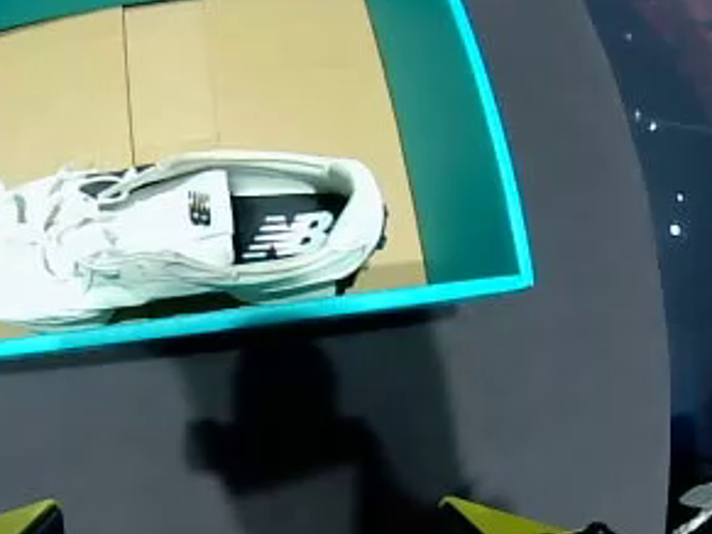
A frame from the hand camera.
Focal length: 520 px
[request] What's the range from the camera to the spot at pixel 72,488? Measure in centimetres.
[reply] 31.9 cm
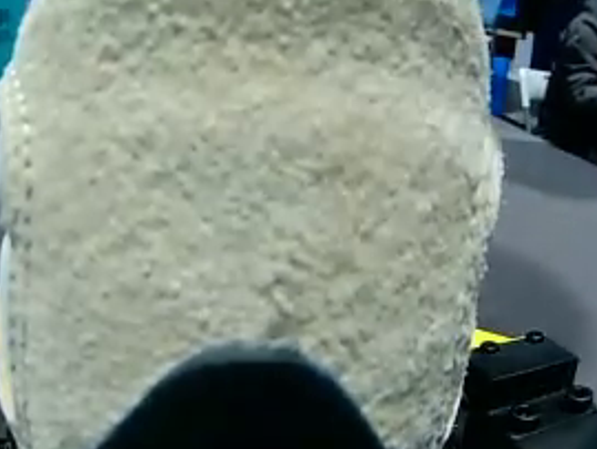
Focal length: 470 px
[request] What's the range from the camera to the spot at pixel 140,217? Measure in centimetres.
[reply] 5.1 cm
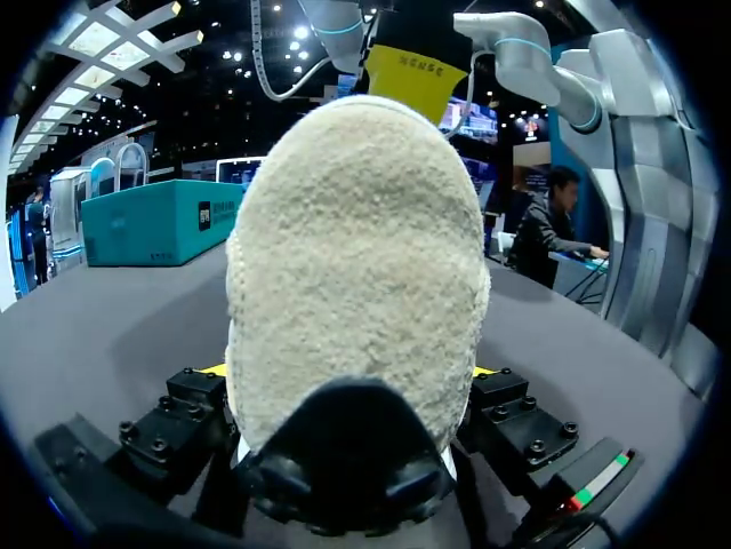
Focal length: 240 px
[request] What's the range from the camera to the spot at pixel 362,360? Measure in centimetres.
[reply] 4.8 cm
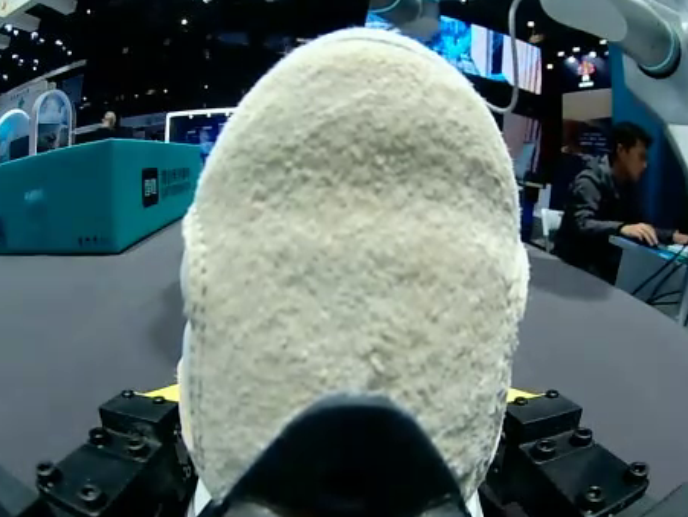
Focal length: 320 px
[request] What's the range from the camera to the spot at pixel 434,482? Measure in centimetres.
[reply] 4.3 cm
